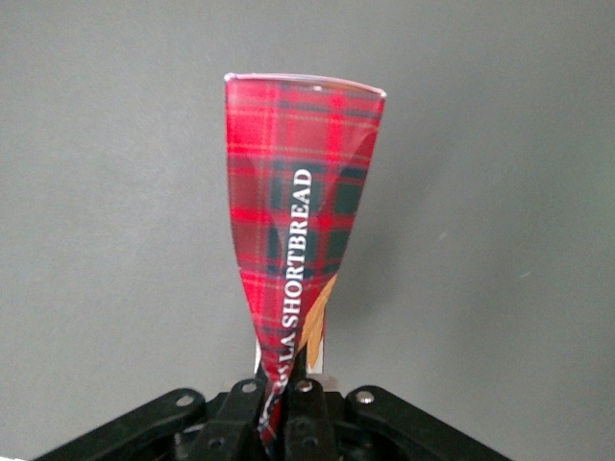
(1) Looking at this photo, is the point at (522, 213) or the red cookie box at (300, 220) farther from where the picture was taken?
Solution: The point at (522, 213).
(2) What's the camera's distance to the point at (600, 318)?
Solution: Around 17.8 inches.
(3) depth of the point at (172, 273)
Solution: Around 14.3 inches.
